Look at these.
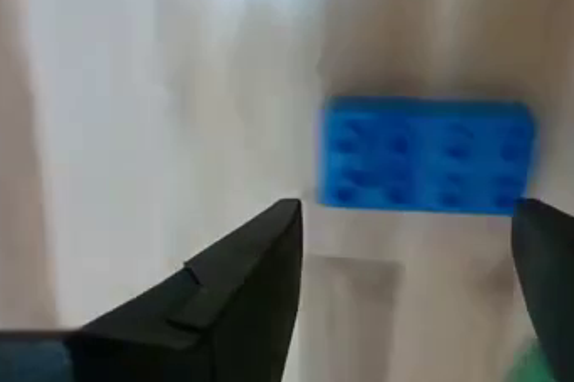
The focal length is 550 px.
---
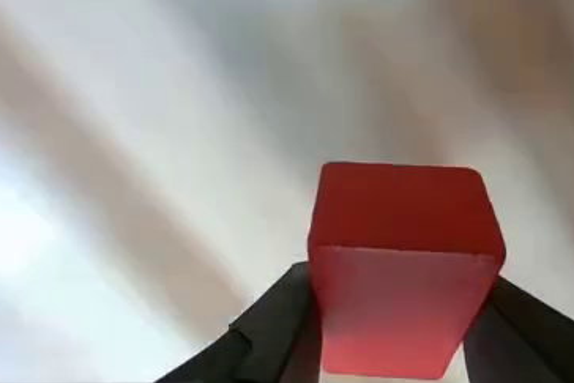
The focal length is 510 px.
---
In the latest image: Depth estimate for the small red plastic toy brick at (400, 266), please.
That's 78 millimetres.

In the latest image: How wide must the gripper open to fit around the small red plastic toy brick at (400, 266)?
That'd be about 29 millimetres.

